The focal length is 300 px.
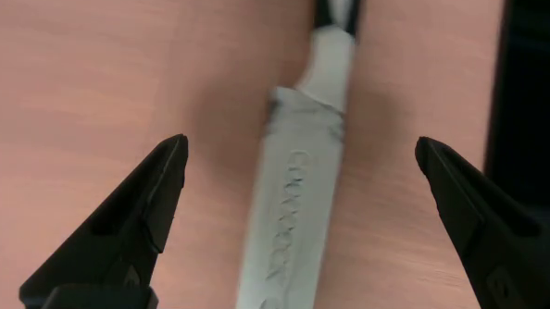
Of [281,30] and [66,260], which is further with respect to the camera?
[281,30]

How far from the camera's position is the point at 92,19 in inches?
7.07

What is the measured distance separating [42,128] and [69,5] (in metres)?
0.077

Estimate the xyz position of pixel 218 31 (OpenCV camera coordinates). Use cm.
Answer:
(-3.3, -7.3, 17.9)

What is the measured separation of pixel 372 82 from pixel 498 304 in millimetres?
127

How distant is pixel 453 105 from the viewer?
171mm

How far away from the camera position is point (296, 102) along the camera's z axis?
0.557ft

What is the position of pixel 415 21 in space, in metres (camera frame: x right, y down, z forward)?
(0.085, -0.081, 0.179)

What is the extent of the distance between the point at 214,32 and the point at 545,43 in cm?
20.0

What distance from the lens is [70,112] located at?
17.0 cm

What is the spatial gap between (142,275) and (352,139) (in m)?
0.125

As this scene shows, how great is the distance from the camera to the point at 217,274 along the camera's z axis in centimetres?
16.1

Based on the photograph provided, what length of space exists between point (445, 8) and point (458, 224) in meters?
0.150

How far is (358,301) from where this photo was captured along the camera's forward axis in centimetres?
15.5

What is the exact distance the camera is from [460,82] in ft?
0.568

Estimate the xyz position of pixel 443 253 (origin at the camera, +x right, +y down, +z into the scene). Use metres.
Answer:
(0.090, 0.052, 0.158)

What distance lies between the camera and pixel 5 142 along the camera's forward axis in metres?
0.167

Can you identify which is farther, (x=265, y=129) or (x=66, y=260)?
(x=265, y=129)

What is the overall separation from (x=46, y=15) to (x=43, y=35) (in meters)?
0.013

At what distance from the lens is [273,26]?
179 mm

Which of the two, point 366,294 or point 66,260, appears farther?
point 366,294
